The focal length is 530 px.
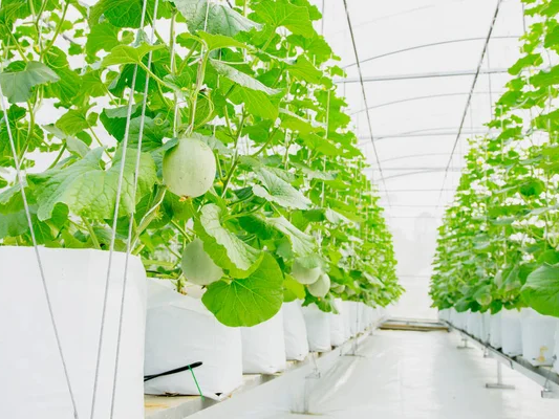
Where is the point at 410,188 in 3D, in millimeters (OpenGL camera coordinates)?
(3450, 566, -13950)

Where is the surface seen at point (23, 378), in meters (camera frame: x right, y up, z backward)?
(-0.32, -0.21, -0.68)

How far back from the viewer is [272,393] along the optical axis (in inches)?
133

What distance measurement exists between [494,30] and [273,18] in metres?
5.78

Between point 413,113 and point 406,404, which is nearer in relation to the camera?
point 406,404

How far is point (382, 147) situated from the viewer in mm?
10718

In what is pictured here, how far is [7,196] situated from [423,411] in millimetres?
3066

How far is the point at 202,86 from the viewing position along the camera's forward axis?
3.04ft

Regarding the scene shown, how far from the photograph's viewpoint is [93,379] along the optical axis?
0.71 m

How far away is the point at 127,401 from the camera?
0.77m

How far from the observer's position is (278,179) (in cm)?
113

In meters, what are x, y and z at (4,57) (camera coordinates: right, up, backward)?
(-0.67, 0.37, -1.31)

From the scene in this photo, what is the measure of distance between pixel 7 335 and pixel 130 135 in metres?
0.40

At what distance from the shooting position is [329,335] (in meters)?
2.97

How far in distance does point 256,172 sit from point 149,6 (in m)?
0.38

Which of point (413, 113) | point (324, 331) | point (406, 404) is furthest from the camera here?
point (413, 113)

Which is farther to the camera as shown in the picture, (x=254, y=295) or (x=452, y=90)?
(x=452, y=90)

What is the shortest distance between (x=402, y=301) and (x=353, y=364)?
10.5m

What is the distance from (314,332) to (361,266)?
3.50 ft

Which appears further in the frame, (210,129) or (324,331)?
(324,331)

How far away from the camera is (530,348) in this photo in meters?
2.44

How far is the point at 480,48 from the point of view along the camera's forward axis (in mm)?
6623

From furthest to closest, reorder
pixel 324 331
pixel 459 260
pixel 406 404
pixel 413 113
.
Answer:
pixel 413 113 > pixel 459 260 > pixel 406 404 > pixel 324 331
